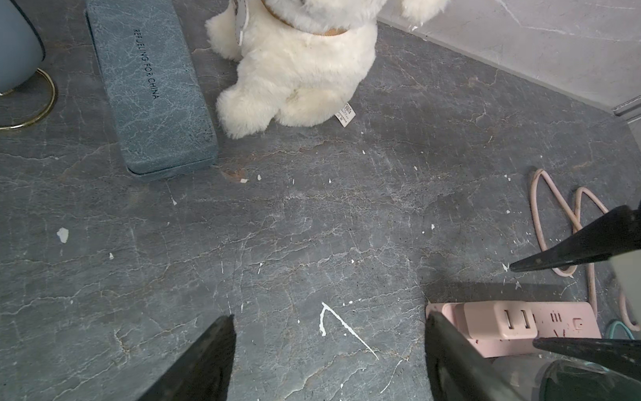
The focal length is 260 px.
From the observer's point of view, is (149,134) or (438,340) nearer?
(438,340)

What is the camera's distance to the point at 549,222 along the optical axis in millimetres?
378

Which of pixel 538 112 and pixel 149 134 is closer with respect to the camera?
pixel 149 134

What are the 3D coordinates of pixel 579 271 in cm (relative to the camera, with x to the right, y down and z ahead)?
(37.0, 9.5, 37.0)

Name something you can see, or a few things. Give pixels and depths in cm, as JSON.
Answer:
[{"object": "blue-grey case", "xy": [148, 83], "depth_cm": 21.2}]

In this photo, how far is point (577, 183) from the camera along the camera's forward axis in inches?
17.09

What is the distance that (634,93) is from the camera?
560 mm

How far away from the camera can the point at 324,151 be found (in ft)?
0.943

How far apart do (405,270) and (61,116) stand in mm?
331

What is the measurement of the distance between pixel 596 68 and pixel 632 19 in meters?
0.101

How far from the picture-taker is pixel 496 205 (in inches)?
13.87

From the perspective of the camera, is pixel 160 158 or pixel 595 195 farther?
pixel 595 195

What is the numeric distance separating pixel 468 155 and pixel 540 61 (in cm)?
31.8

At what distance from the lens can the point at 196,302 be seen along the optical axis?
0.213 m

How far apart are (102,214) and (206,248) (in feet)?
0.259

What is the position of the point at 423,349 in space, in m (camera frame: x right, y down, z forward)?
(0.100, 0.134, 0.261)

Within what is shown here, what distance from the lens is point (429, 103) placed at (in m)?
0.367

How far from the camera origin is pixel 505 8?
39.7 centimetres
